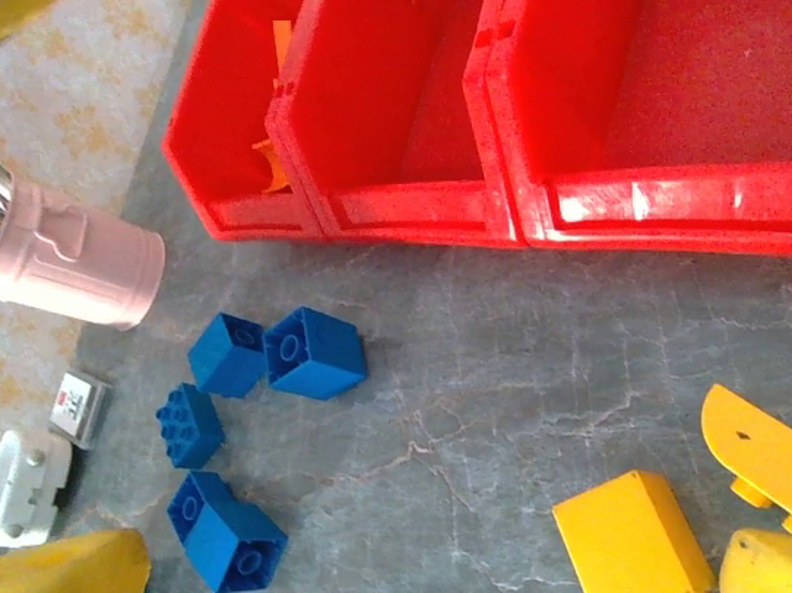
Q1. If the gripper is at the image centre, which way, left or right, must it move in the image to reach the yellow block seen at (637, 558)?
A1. right

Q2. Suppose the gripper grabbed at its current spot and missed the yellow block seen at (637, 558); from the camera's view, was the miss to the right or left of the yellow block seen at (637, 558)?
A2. left

